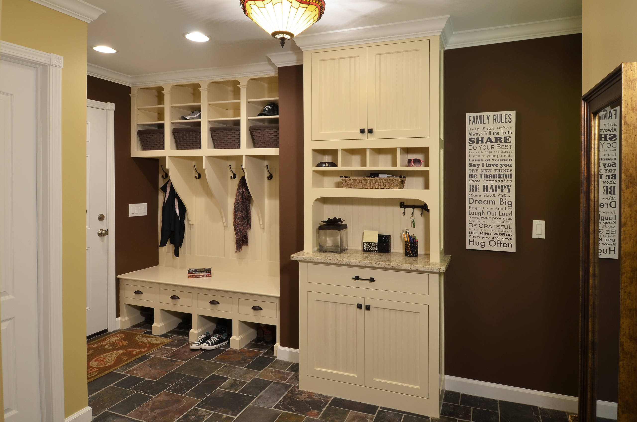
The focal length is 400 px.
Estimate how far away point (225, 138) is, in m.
3.537
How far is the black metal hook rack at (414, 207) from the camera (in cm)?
287.1
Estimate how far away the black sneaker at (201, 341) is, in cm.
351.6
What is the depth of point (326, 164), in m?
2.805
